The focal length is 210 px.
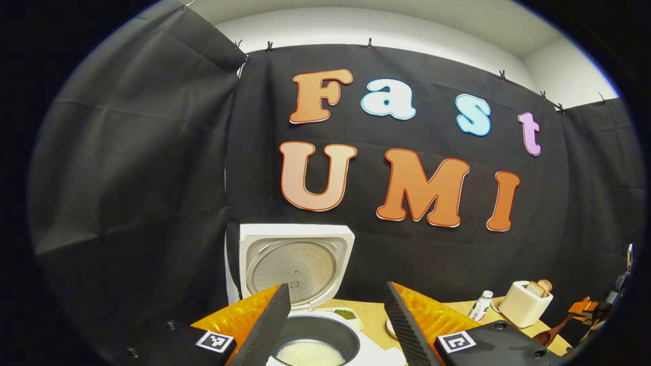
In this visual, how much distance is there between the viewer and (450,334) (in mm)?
55

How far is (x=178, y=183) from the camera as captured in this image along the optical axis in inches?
24.81

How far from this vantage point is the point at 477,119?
73.7 cm

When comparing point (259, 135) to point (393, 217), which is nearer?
point (393, 217)

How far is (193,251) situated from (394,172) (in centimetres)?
89.0

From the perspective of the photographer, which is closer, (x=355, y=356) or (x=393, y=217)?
(x=355, y=356)

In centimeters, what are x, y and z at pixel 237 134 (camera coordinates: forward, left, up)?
(90.8, 41.7, 27.3)

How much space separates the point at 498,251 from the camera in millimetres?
688

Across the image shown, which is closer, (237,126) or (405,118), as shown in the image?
(405,118)

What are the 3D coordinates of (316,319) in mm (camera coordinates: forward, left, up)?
(388, 26, -362)

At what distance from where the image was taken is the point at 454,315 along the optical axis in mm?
74

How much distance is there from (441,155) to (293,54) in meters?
0.92

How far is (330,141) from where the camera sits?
844 millimetres

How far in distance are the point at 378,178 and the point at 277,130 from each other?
500 millimetres

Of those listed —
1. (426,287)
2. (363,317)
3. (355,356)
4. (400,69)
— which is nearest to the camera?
(355,356)

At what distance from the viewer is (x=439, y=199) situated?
0.75 m

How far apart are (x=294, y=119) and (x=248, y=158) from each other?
11.23 inches

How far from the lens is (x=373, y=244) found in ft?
2.62

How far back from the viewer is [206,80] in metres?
0.70

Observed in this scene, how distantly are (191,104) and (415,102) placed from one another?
37.02 inches

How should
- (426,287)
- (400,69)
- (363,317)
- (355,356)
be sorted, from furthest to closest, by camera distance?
(400,69) > (426,287) > (363,317) > (355,356)

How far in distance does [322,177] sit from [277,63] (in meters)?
0.74

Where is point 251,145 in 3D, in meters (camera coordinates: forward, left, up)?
(0.906, 0.341, 0.204)
